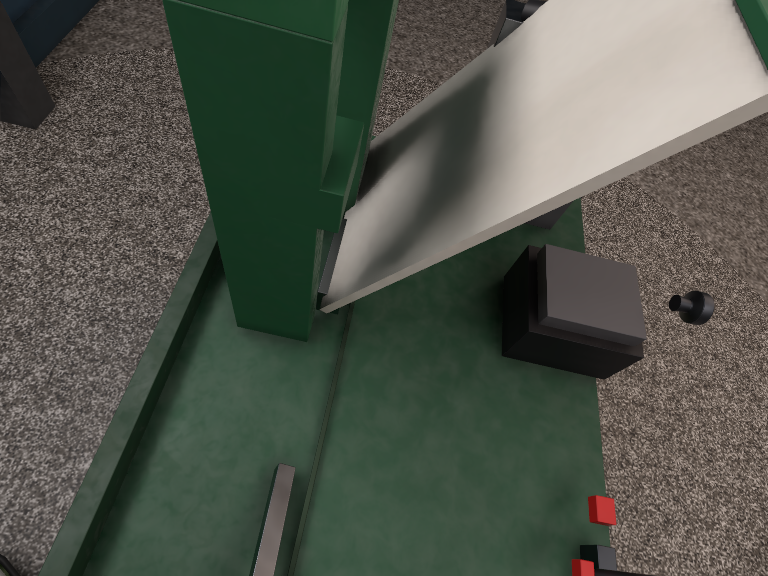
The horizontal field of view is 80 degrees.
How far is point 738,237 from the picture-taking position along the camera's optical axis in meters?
2.714

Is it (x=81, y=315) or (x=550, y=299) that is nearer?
(x=550, y=299)

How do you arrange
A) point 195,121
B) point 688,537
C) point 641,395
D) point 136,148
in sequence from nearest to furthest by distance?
point 195,121 → point 688,537 → point 641,395 → point 136,148

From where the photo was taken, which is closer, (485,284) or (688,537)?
(485,284)

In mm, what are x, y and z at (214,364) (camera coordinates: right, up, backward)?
(-339, -153, -914)

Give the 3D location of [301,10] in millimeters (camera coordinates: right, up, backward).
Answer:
(-69, 231, -381)

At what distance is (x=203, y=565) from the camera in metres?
0.748

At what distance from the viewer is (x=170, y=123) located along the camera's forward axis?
2.369 meters

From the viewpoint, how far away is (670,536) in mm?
1777

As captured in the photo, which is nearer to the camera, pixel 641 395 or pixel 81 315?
pixel 81 315

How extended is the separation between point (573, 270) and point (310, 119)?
0.697 metres

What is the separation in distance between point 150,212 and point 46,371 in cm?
78.7

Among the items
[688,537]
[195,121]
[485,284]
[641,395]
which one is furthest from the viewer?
[641,395]

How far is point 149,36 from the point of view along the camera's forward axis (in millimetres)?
2671

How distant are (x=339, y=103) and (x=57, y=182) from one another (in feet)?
6.221

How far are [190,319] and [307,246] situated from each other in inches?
16.06

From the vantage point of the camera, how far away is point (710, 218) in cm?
275.4

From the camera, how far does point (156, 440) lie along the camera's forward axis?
2.715 feet

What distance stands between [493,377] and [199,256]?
0.683m

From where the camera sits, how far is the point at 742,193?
2.931 m

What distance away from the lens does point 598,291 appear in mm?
949

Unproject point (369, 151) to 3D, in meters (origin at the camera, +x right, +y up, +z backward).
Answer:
(-0.035, 0.333, -1.117)

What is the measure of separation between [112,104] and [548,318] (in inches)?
97.47
